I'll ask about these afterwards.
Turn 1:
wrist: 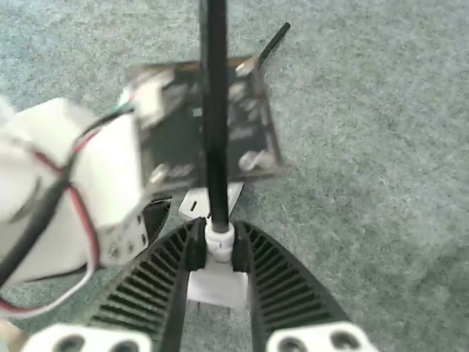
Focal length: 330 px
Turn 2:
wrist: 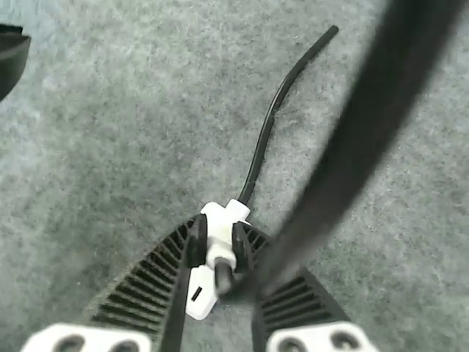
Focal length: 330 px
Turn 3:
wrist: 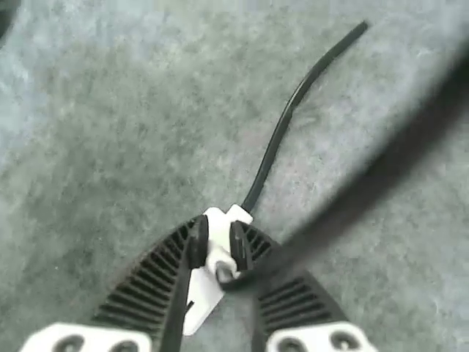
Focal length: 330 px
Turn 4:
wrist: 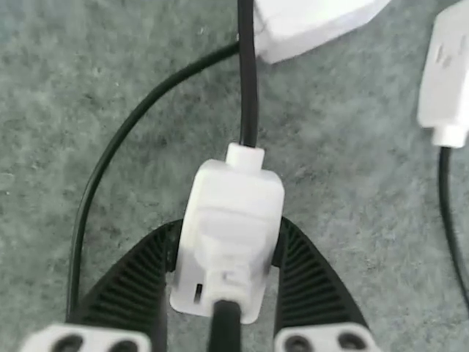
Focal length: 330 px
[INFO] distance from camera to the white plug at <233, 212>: 0.106 metres
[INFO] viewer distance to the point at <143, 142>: 0.128 metres
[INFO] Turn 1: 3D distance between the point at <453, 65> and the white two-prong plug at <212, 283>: 0.247 metres
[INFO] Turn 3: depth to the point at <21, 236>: 0.151 metres
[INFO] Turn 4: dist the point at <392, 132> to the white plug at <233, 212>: 0.082 metres
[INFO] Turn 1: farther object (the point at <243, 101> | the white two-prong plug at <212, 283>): The white two-prong plug at <212, 283>
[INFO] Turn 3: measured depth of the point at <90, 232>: 0.154 metres
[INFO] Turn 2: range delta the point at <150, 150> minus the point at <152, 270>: 0.088 metres
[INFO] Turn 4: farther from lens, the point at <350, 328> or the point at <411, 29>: The point at <411, 29>
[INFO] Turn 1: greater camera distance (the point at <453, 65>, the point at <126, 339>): The point at <453, 65>
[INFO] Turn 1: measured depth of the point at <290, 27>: 0.281 metres
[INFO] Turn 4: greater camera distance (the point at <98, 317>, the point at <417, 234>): The point at <417, 234>
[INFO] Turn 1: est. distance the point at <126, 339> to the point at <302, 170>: 0.186 metres
